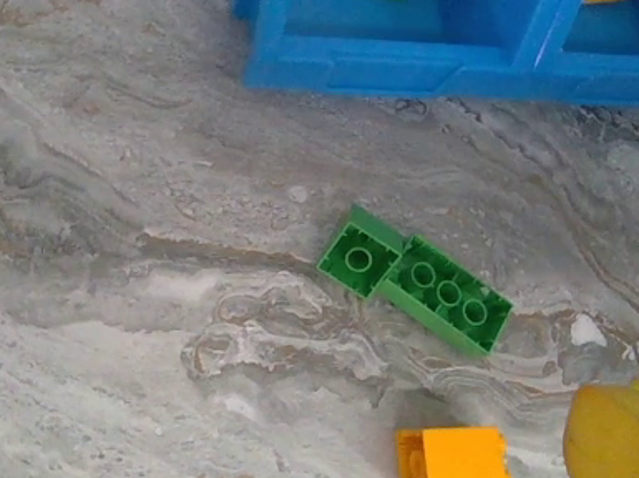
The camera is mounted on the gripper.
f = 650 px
**is the robot's hand on the left or right of the green brick near (425, 284) in this shot?**
left

**In image coordinates, must the orange lego near (448, 463) move up or down to reach the green brick near (425, 284)?**
up

**Advancing 0.25 m: do the gripper fingertips pass the orange lego near (448, 463)?**
yes

**Looking at the picture, are the fingertips to the right or to the left of the orange lego near (448, 463)?**
left

